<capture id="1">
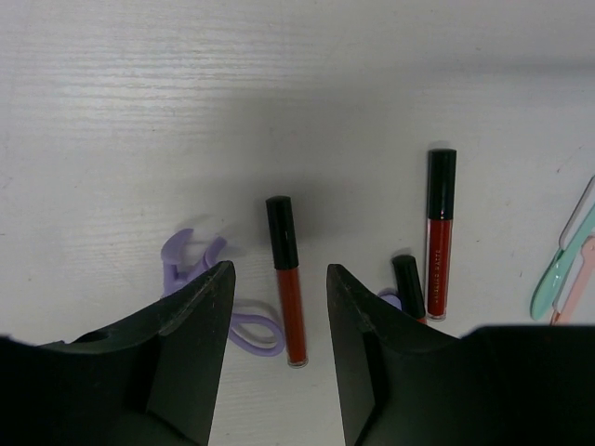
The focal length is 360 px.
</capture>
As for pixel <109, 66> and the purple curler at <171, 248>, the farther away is the purple curler at <171, 248>.
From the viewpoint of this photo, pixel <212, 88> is 17.3cm away.
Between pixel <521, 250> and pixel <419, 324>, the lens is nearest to pixel <419, 324>.
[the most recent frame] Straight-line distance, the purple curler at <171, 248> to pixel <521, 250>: 21.1cm.
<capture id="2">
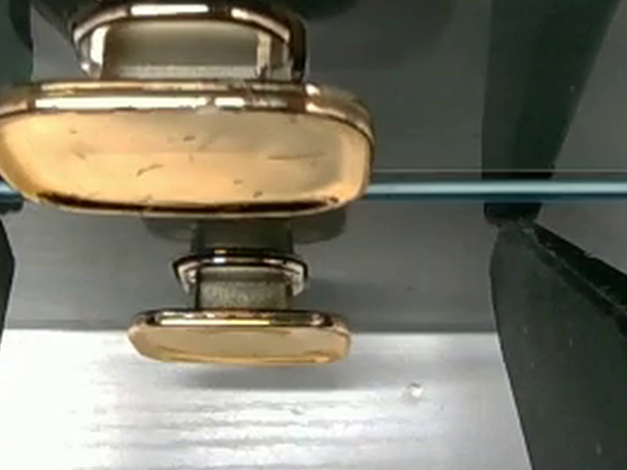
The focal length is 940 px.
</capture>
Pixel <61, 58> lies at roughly 10.2cm from the camera.
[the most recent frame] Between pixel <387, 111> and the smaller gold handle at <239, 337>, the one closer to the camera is pixel <387, 111>.
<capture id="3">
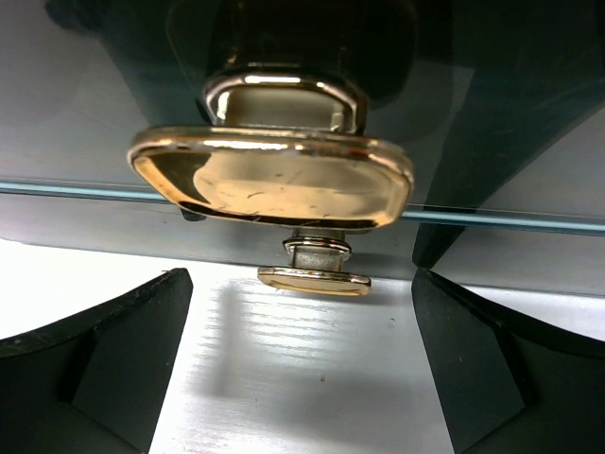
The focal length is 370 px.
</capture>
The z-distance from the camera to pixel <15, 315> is 18.3cm.
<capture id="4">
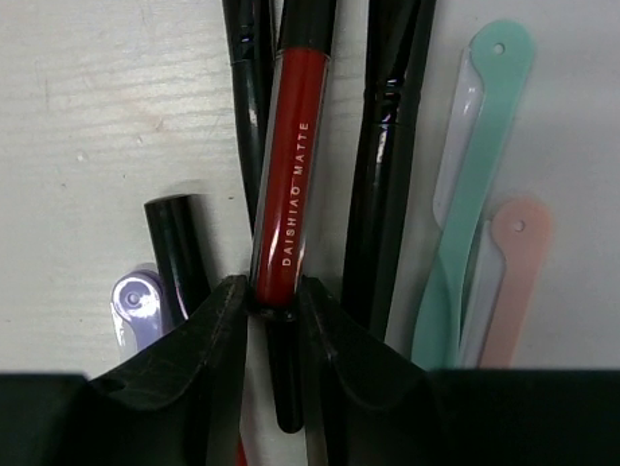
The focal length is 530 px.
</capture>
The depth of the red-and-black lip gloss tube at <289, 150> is 13.2cm.
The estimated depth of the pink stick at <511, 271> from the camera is 14.5cm.
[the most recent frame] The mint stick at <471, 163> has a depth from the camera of 14.1cm.
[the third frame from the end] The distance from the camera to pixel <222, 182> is 10.0cm.
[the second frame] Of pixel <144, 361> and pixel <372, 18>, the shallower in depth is pixel <372, 18>.
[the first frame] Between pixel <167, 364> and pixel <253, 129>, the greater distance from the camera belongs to pixel <253, 129>.
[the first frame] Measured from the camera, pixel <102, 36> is 16.0cm away.
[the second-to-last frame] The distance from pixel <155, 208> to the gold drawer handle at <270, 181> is 7.4cm.
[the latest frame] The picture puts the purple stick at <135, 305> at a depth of 15.4cm.
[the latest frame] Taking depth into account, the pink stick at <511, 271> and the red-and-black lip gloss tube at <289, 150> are 6.8cm apart.
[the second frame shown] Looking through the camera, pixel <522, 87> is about 11.0cm away.
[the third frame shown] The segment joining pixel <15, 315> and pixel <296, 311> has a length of 14.0cm.
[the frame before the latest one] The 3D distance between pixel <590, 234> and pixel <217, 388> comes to 14.9cm.
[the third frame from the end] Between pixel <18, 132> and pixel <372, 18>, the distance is 3.8cm.
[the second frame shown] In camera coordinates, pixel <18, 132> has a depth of 9.0cm.
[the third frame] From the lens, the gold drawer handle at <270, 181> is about 5.5cm away.
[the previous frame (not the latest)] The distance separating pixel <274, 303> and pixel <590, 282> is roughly 12.7cm.
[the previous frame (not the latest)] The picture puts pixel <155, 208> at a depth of 11.7cm.
